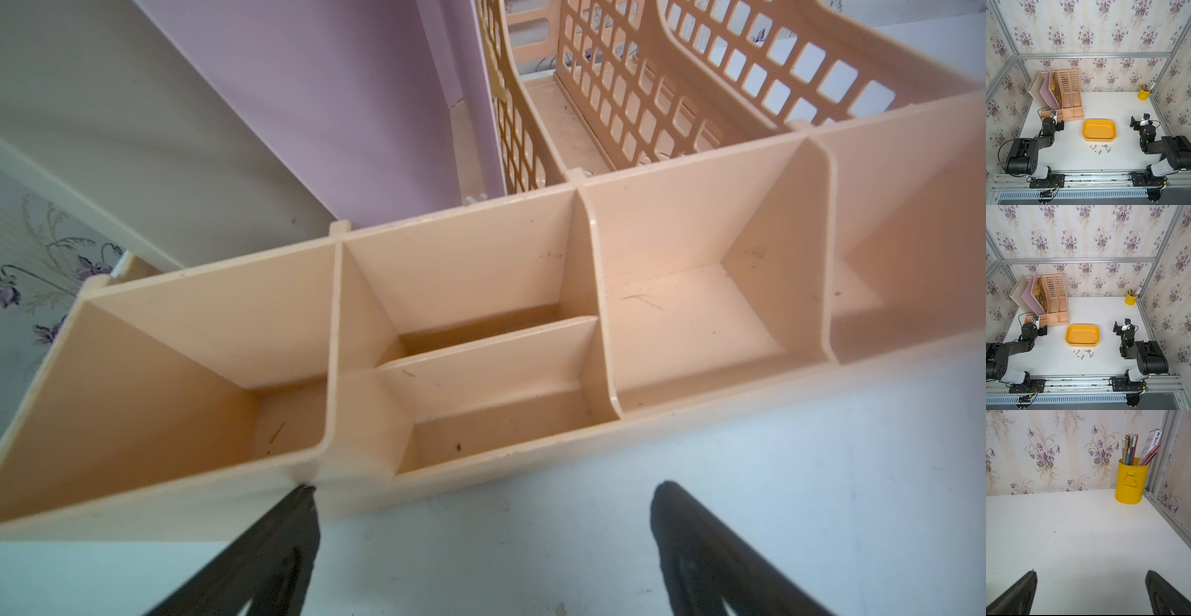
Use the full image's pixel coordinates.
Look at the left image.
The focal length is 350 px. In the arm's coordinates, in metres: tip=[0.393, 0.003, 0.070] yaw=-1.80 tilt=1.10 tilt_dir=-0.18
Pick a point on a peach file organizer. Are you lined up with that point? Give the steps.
Peach file organizer: at (480, 254)
Spot straight below the gripper: (503, 524)
Gap right in the picture ≈ -0.001 m
Gap up in the picture ≈ 0.069 m
Picture right, in the arm's axes = (cos(yaw), sin(yaw)) = (cos(-1.80), sin(-1.80)) = (-0.227, -0.974)
Picture up, in the arm's axes = (-sin(yaw), cos(yaw)) = (0.974, -0.227)
Move = gap right × picture right + gap up × picture up = -0.001 × (-0.227, -0.974) + 0.069 × (0.974, -0.227) = (0.067, -0.015) m
New position = tip + move = (0.393, 0.003) + (0.067, -0.015) = (0.460, -0.012) m
Length of the move = √(0.067² + (-0.015)²) = 0.069 m
Lined up (within 0.02 m)? 0.069 ≥ 0.02, so no
